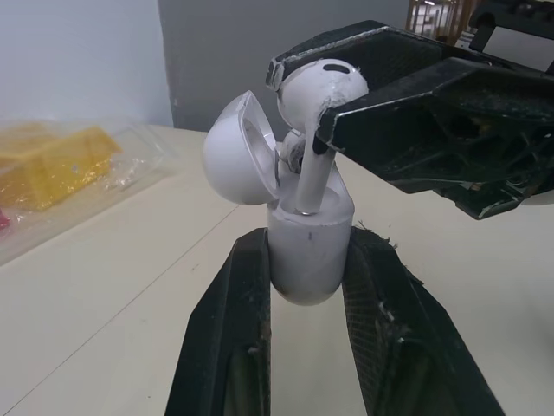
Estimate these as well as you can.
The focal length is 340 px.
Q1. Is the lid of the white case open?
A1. Yes, it is open.

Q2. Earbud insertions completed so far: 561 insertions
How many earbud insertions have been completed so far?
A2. So far, 561 insertions have been completed.

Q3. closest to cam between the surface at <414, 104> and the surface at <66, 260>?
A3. surface at <414, 104>

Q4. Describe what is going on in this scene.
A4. Black gripper fingers at the bottom hold a small white earbud case with its lid open, while a second black gripper on the right grips a white earbud at the case's opening. Behind them is a pale tabletop with a clear plastic bag on the left, and a grey and white wall stands at the back.

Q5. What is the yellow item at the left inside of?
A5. A clear plastic bag

